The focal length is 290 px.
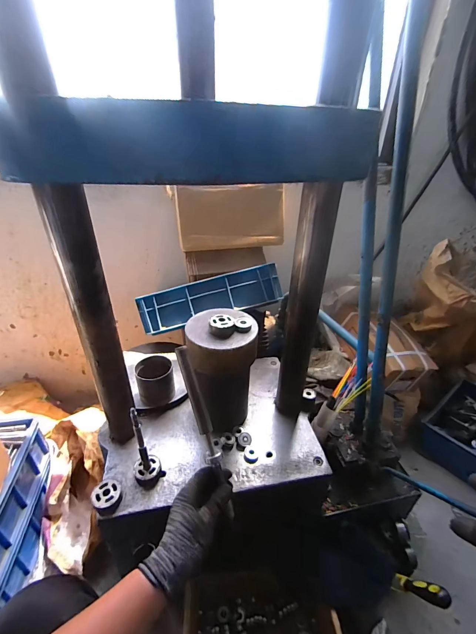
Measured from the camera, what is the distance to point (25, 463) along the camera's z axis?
2.606 feet

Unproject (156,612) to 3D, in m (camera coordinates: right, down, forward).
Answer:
(-0.099, 0.361, 0.359)

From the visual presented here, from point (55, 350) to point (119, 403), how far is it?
0.716 metres

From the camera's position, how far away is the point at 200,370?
584mm

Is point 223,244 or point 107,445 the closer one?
point 107,445

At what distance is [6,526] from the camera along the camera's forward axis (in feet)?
2.368

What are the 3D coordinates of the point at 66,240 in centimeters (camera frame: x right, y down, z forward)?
(-24.7, -11.0, 42.5)

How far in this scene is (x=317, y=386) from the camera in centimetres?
88.1

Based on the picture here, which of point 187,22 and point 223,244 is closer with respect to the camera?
point 187,22

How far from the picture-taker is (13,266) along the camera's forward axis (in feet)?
3.117

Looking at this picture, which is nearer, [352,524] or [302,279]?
[302,279]

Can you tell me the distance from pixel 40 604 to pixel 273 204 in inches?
36.03

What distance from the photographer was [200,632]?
0.654 meters

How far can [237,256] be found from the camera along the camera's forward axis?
36.03 inches

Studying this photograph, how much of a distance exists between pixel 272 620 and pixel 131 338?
94.2 cm

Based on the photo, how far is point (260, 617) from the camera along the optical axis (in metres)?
0.692

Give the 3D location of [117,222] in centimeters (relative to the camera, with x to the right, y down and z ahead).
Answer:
(-39.0, -30.7, 95.2)

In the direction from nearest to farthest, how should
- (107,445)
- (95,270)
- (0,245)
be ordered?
(95,270)
(107,445)
(0,245)

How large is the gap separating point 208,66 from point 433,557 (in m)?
1.249

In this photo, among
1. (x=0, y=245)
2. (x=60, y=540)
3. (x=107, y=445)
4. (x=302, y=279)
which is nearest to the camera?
(x=302, y=279)

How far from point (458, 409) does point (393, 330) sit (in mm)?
375

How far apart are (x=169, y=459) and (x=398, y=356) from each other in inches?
33.35

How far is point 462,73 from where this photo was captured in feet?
2.890
